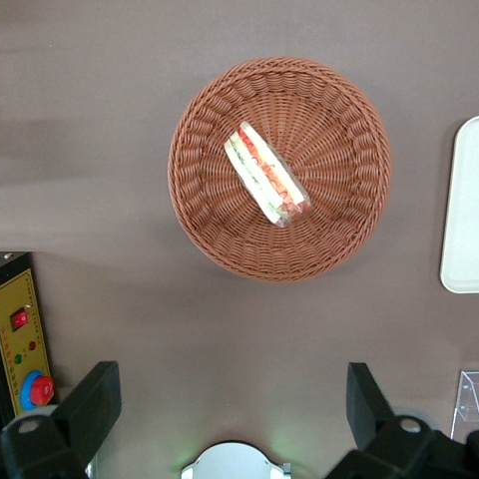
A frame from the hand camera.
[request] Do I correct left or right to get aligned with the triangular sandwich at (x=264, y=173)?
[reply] right
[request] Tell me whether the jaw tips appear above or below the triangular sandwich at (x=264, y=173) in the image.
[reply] below
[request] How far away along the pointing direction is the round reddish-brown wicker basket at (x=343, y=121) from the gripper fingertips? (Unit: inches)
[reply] 15.3 inches
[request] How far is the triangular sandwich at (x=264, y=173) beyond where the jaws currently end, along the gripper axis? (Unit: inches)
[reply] 12.8 inches
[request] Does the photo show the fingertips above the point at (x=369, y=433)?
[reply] yes
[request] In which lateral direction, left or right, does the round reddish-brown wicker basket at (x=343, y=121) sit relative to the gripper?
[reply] right
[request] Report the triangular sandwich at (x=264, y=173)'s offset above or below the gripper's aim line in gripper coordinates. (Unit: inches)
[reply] 3.4 inches up
